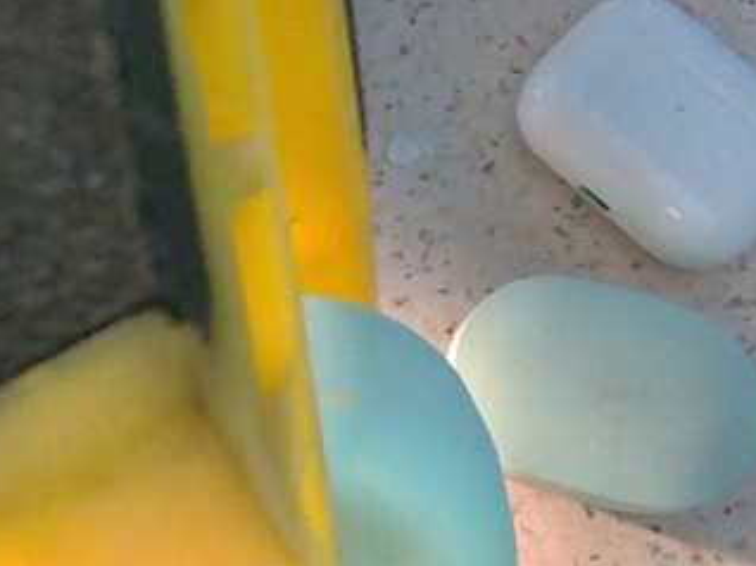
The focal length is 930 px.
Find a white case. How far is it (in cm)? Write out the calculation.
Location: (647, 112)
Edge pixels: (601, 207), (735, 53)
Size in pixels = sqrt((735 - 601)**2 + (207 - 53)**2) = 204 px
Physical size ~ 4.3 cm
Distance from the camera = focal length * physical size / size in pixels = 930 * 4.3 / 204 = 19.6 cm
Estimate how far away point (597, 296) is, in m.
0.18
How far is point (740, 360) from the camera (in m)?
0.17
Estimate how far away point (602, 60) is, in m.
0.20
